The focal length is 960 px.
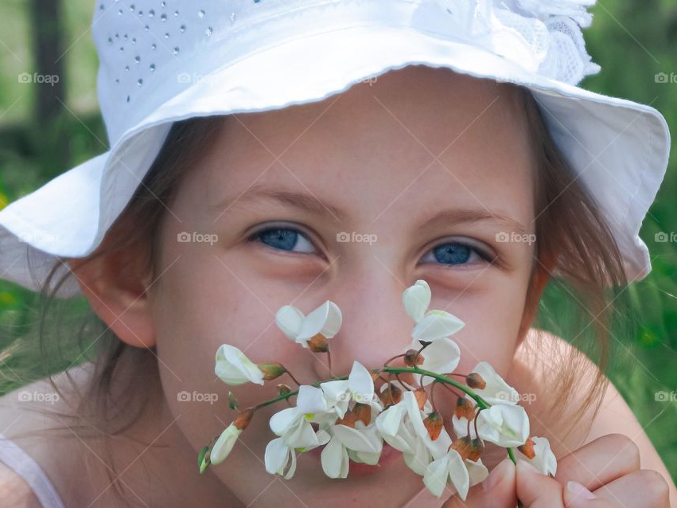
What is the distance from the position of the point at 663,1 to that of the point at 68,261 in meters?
3.03

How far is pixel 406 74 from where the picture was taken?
5.17ft

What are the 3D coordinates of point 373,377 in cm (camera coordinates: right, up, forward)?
(5, -17, 131)

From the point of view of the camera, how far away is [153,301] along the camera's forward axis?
1.79m

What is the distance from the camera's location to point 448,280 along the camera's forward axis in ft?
5.31

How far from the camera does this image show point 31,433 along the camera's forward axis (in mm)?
2152

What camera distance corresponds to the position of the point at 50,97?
431 cm

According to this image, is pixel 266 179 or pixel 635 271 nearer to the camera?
pixel 266 179

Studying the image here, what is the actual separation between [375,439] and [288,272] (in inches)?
14.6

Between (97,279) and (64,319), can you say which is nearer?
(97,279)

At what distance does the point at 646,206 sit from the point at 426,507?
0.71m

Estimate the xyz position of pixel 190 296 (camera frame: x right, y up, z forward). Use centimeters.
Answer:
(-25, -7, 165)

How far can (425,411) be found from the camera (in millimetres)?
1374

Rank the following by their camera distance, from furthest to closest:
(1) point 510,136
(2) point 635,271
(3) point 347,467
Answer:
1. (2) point 635,271
2. (1) point 510,136
3. (3) point 347,467

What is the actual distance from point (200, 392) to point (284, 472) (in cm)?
22

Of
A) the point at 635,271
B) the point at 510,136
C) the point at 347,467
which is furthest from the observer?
the point at 635,271

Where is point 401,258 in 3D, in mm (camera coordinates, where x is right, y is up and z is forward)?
(100, -7, 1531)

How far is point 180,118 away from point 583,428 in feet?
4.80

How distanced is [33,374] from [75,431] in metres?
0.31

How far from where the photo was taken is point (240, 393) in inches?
61.6

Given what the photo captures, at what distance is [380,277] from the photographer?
150 centimetres

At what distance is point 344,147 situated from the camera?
1.54 metres
